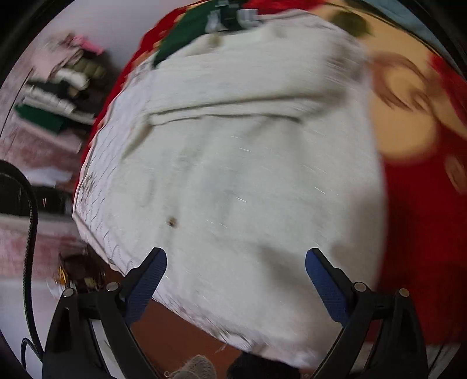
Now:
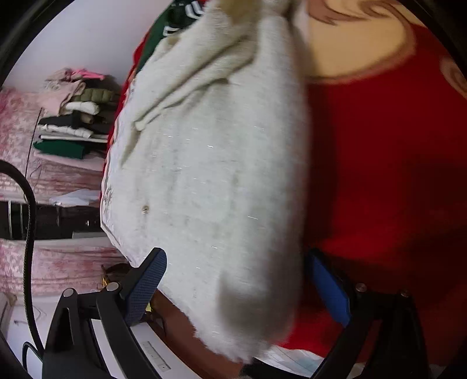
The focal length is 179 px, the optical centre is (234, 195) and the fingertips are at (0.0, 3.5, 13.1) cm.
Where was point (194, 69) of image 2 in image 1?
[273, 95]
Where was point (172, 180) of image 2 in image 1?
[226, 200]
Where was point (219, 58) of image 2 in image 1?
[303, 100]
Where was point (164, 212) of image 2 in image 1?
[210, 231]
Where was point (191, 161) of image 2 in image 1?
[258, 189]
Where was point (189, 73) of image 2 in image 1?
[264, 97]
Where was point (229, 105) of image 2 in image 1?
[303, 148]
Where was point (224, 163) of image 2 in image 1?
[305, 204]
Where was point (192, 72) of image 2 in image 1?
[268, 97]
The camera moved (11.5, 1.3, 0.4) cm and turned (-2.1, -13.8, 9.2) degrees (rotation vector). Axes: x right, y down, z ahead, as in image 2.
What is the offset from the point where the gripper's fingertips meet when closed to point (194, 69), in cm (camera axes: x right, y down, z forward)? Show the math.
Match in image 1: (273, 95)
Lens distortion: too large to triangulate
Estimated depth ≈ 19.3 cm
Right of the camera ≈ -5.4 cm
Down from the camera ≈ -17.2 cm
Offset = (right, down, depth) - fingertips = (-5.4, -17.2, 19.3) - (0.0, 3.5, 13.1) = (-5.4, -20.7, 6.2) cm
Between the fingers? no
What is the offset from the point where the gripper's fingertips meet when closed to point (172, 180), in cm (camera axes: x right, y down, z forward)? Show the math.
Match in image 1: (226, 200)
Lens distortion: small
Without the rotation = (226, 200) rotated by (2.1, 13.8, -9.2) degrees = (270, 191)
Parallax in x = 270 - 172 = 98 px
Pixels from centre = 270 - 234 = 36 px
Depth = (focal length × move right - pixels from centre × move ahead) / parallax = (179 × 11.5 - 36 × 0.4) / 98 = (2058.5 - 14.4) / 98 = 2044.1 / 98 = 20.9 cm
Right of the camera ≈ -7.6 cm
Down from the camera ≈ -1.9 cm
Offset = (right, down, depth) - fingertips = (-7.6, -1.9, 20.9) - (0.0, 3.5, 13.1) = (-7.6, -5.4, 7.8) cm
Between the fingers? no
